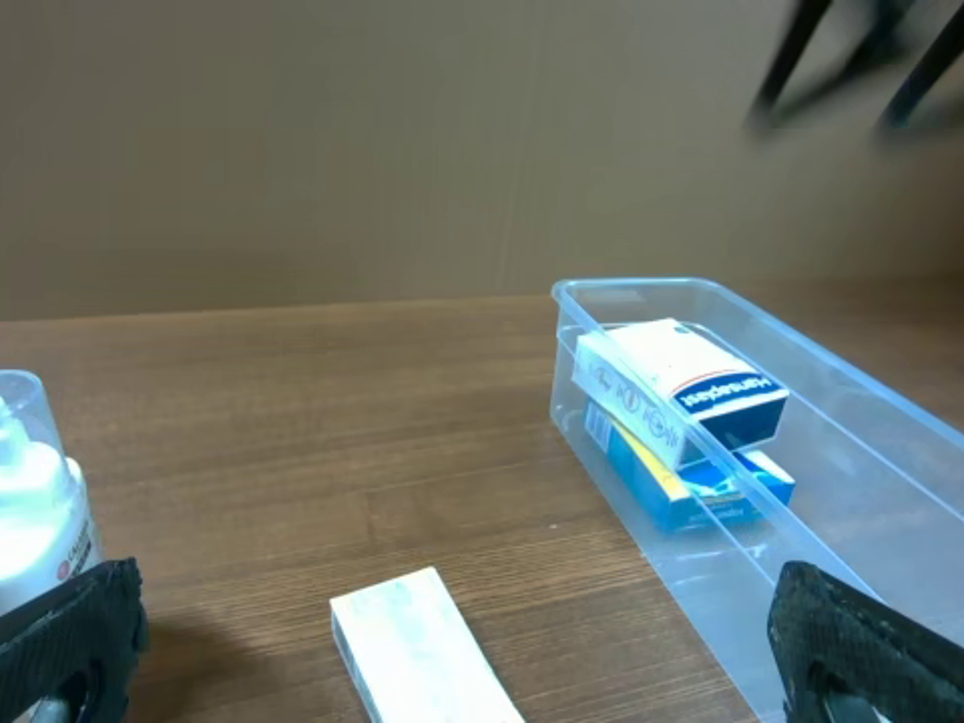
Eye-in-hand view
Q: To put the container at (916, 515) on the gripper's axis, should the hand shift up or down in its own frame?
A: Down
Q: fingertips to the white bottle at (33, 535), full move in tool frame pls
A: 13.8 centimetres to the left / 7.0 centimetres down / 9.2 centimetres forward
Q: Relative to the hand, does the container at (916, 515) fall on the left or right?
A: Right
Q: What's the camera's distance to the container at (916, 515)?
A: 32.4 centimetres
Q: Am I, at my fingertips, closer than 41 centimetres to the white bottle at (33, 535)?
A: Yes
